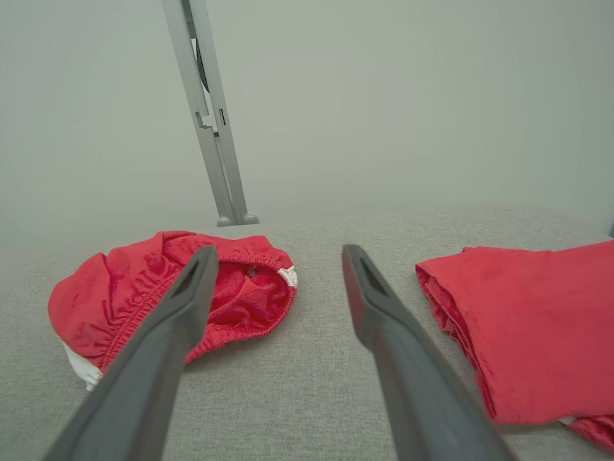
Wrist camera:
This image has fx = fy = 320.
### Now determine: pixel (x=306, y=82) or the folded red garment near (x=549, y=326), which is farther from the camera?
pixel (x=306, y=82)

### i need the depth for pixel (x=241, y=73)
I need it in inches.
25.4 in

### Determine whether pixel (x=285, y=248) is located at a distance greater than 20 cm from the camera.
yes

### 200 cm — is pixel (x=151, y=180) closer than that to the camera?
yes

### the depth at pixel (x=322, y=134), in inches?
28.2 in

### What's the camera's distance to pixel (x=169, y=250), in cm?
28.4 cm

